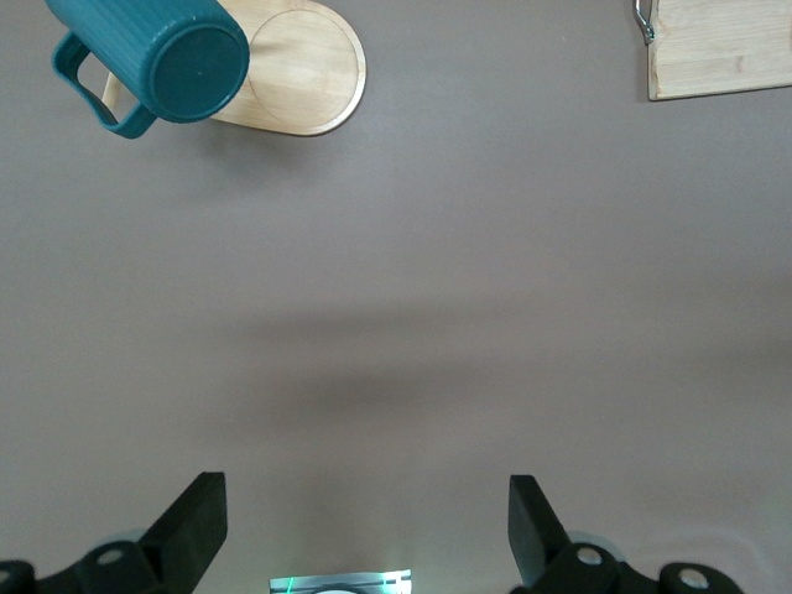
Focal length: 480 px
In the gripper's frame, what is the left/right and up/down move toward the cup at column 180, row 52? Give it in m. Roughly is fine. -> The in-plane displacement from the gripper axis to the cup at column 180, row 52 amounts to 0.11 meters to the left and 0.19 meters up.
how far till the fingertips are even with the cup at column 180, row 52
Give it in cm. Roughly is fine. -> Roughly 12 centimeters ahead of the tips.
